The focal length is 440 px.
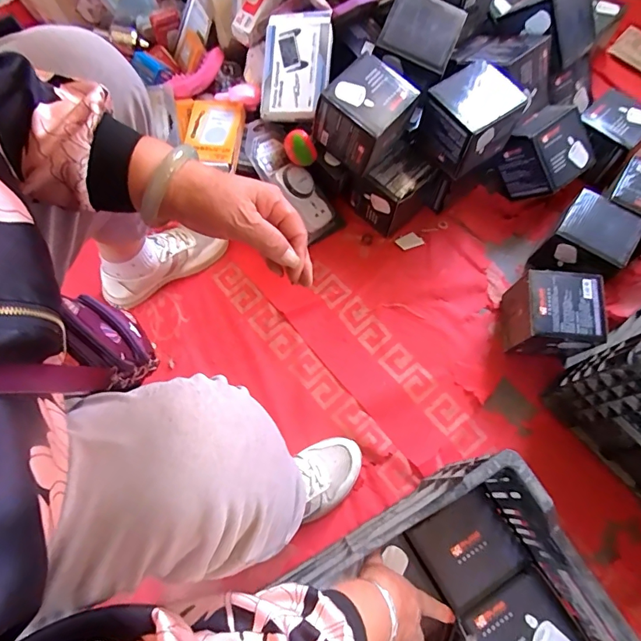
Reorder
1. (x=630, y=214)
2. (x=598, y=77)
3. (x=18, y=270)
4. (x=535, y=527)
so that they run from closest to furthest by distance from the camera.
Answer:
(x=18, y=270) → (x=535, y=527) → (x=630, y=214) → (x=598, y=77)

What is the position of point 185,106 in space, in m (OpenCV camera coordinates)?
(-0.254, -0.402, 0.821)

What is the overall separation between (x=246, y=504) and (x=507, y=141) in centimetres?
77.2

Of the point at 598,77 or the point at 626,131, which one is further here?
the point at 598,77

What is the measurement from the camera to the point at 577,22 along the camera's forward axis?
2.517 feet

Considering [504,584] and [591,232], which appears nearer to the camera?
[504,584]

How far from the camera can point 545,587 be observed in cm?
52.8

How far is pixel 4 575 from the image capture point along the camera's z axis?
155 millimetres

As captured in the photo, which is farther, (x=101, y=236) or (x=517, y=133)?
(x=517, y=133)

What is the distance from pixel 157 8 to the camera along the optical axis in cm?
100.5

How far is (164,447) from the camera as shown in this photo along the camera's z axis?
0.250 m

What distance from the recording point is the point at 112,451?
0.830ft

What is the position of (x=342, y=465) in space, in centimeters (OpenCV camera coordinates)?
(3.4, 22.0, 66.0)

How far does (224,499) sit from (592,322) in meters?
0.618

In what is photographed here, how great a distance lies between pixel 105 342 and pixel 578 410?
644mm

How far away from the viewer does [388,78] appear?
0.687 metres

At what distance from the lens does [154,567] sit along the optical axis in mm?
257

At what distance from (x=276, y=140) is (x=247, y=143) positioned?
2.04 inches

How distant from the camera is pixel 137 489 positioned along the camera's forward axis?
0.243 m

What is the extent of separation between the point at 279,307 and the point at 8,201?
0.554 m

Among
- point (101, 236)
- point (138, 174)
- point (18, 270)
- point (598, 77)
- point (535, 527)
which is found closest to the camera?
point (18, 270)

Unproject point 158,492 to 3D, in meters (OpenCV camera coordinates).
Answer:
(-0.091, 0.096, 0.244)

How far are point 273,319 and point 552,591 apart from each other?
558 mm
